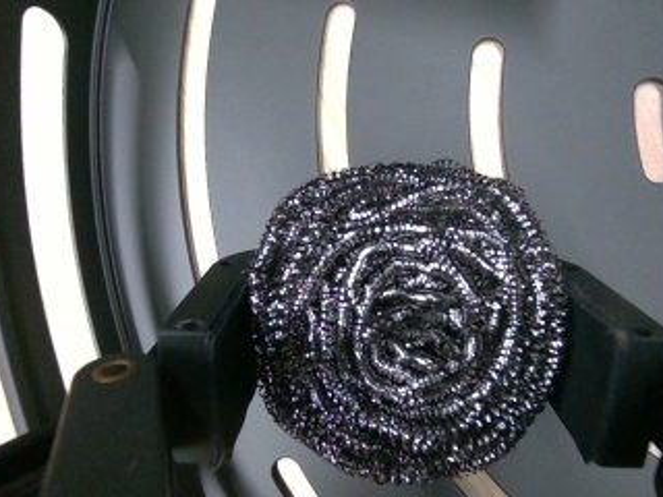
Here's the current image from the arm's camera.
how much deeper in the frame is the slotted dark caddy located at [572, 125] than the steel scourer located at [409, 330]
A rough figure will do. Answer: 5 centimetres
Can you tell if the spot at [106, 214] is more than 30 centimetres away from the camera? Answer yes or no. Answer: No
What depth does the camera see the spot at [446, 359] at? A rough figure will do. Answer: 7 centimetres
